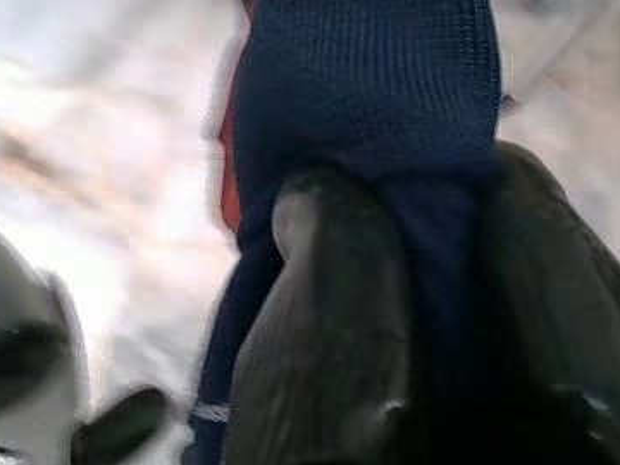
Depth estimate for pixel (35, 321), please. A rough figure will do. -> 44 cm.
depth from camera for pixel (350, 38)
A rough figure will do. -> 9 cm.
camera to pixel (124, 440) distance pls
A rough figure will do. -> 75 cm.
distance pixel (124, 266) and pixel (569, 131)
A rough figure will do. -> 64 cm.
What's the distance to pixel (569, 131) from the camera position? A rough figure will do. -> 97 cm.
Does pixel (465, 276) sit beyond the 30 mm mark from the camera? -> Yes.
